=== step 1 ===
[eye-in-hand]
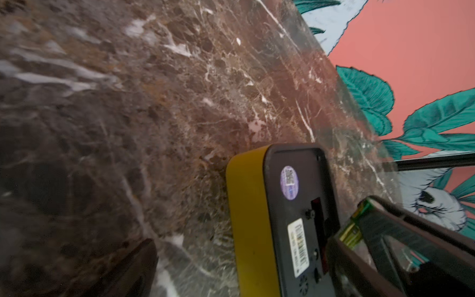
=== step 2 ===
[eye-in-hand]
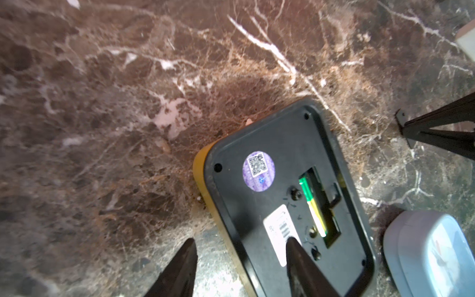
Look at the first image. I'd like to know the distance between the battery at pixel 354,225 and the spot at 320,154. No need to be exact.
0.06m
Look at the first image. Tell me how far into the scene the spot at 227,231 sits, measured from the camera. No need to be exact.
0.14m or so.
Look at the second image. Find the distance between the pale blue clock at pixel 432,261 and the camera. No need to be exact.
The camera is 0.18m from the pale blue clock at pixel 432,261.
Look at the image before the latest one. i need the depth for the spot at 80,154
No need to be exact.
Depth: 0.09m.
